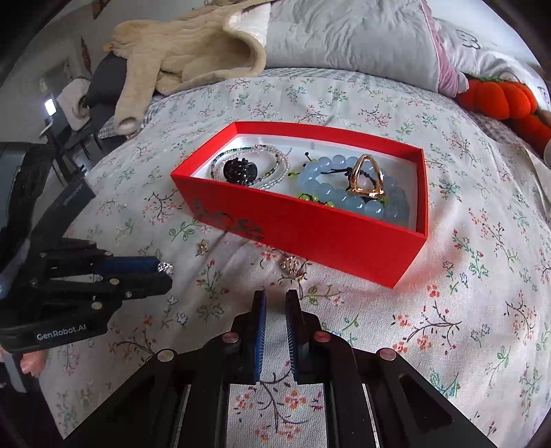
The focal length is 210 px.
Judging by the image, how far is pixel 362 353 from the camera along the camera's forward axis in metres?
0.068

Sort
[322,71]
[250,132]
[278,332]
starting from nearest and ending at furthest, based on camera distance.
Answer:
1. [278,332]
2. [250,132]
3. [322,71]

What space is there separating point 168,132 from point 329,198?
412 millimetres

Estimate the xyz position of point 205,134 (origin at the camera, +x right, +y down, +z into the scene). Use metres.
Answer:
(-0.119, -0.180, 0.308)

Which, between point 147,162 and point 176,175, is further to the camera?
point 147,162

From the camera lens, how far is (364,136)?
0.140 meters

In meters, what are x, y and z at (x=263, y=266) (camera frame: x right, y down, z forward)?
(-0.009, 0.017, 0.146)

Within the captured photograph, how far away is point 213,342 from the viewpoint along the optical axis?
0.228ft

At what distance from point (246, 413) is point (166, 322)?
0.088 m

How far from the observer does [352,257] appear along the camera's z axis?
118mm

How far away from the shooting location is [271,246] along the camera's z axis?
157mm

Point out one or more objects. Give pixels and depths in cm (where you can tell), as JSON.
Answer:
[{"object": "floral sheet", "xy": [447, 310], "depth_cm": 10.5}, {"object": "beige fleece garment", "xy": [179, 51]}, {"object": "orange plush toy", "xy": [499, 100]}, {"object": "grey pillow", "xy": [344, 37]}]

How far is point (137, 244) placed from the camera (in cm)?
18.6

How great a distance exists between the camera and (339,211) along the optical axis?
0.096 m

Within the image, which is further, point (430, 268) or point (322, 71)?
point (322, 71)

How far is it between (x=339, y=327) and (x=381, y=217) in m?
0.067

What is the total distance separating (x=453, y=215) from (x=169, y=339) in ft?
0.861

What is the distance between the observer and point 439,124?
9.46 inches
